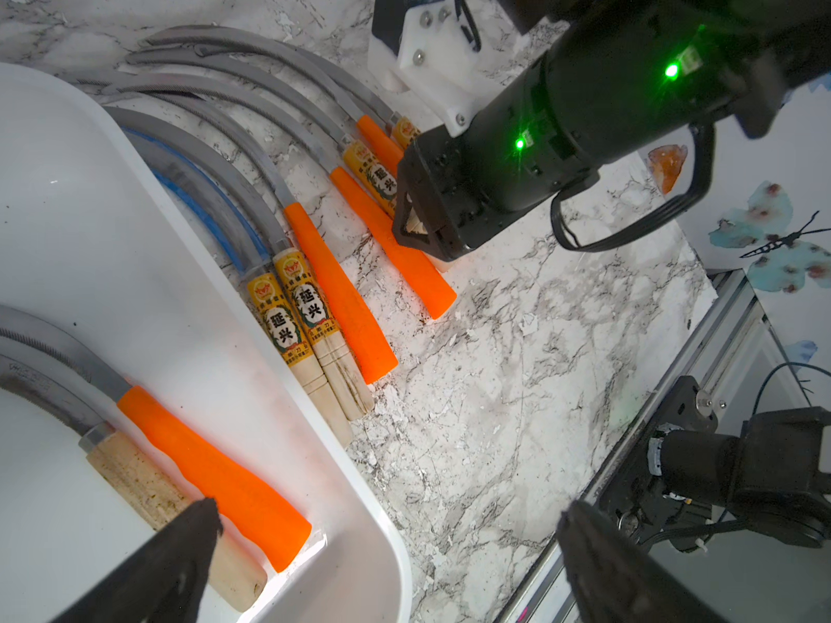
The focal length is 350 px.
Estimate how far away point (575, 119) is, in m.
0.136
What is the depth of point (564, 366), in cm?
36.1
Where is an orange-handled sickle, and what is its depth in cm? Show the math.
Pixel: (262, 513)
Edges: (133, 386), (298, 552)
Size in the image = √((298 - 133)² + (552 - 386)²) = 234 px
Actual size ≈ 14.8 cm
Distance from the camera = focal length · actual size / size in the image = 350 · 14.8 / 234 = 22.1 cm
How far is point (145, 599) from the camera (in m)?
0.068
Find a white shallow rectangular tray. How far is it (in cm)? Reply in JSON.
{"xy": [30, 217], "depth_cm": 22.0}
